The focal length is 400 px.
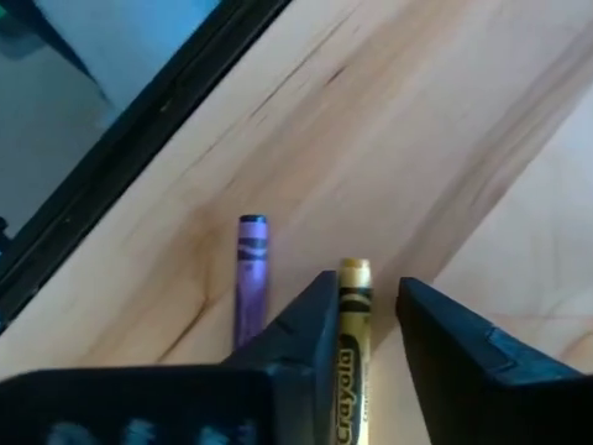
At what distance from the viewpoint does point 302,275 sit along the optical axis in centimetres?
11.8

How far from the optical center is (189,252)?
0.424 feet

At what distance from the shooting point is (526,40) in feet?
0.364

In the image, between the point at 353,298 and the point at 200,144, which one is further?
the point at 200,144

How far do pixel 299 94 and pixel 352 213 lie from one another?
0.042 metres

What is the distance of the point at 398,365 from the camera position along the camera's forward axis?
0.349 ft

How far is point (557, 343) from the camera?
9.6 centimetres

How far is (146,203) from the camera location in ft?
0.448

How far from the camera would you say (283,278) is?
119mm

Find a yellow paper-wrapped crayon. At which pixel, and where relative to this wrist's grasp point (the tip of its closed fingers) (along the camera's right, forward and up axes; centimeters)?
(353, 324), offset (-0.8, -0.4, -0.8)

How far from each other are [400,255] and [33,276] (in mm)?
121

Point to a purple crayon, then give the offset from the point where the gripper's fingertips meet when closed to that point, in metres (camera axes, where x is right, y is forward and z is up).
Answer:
[251,275], offset (-0.036, 0.009, 0.004)

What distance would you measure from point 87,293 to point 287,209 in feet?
0.233

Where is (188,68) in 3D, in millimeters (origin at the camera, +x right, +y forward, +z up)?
(-36, 140, 52)

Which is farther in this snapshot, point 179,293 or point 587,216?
point 179,293

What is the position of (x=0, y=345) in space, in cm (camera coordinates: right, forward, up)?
(-9.6, 14.2, -4.0)

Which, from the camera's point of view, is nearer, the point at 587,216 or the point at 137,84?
the point at 587,216

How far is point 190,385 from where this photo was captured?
0.119 ft

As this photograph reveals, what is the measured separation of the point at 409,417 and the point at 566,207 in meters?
0.071
